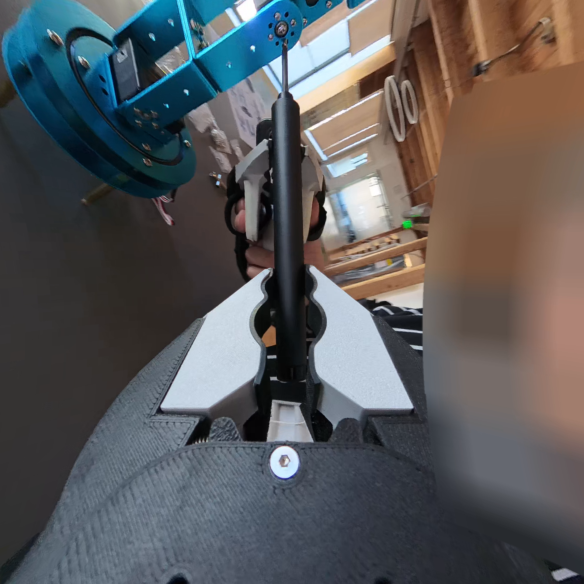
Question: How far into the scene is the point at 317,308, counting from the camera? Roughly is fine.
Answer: around 10 centimetres

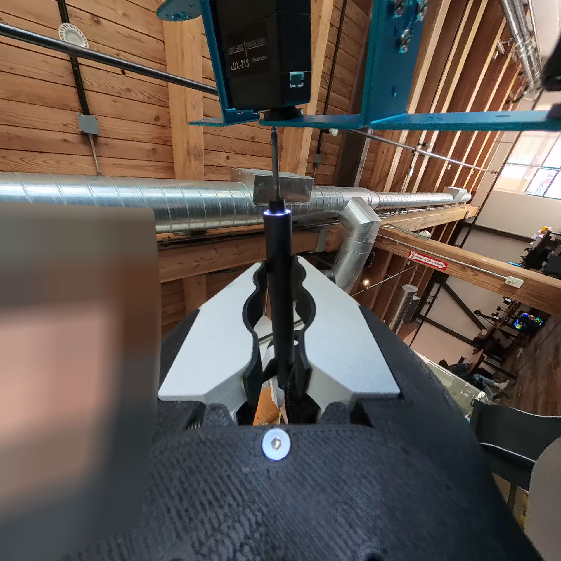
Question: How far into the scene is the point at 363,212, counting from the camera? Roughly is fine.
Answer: around 274 centimetres

